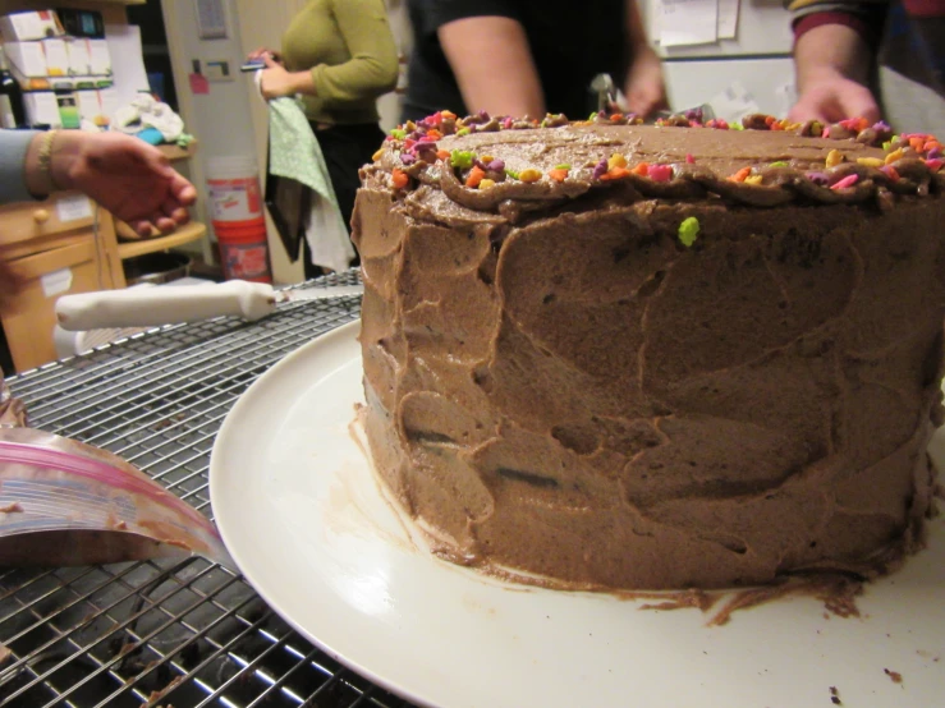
Of the pair the white plastic bucket at 234,189 and the green dish towel, the one farther out is the white plastic bucket.
The true width of the white plastic bucket at 234,189 is 0.24 m.
In the real scene, the white plastic bucket at 234,189 and the green dish towel at 311,175 are separated by 1.03 m, point to point.
